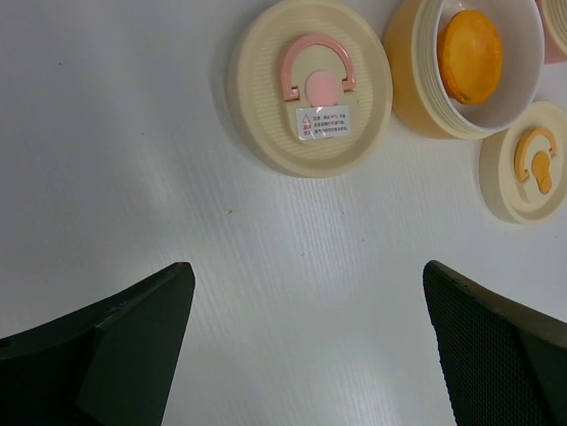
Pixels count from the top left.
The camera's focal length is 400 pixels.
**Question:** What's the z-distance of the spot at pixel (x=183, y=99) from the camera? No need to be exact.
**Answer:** 24 cm

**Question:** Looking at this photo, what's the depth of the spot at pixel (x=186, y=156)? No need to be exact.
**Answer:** 25 cm

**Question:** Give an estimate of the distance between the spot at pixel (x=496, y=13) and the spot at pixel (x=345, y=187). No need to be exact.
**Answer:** 17 cm

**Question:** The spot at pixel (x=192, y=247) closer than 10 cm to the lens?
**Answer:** no

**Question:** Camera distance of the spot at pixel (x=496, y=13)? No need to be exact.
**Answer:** 29 cm

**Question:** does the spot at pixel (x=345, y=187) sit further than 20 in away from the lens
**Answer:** no

